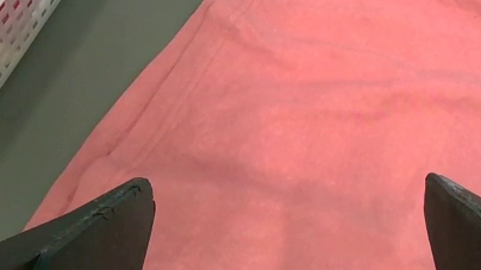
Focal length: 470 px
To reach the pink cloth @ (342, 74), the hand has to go right.
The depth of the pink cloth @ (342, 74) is 34 centimetres.
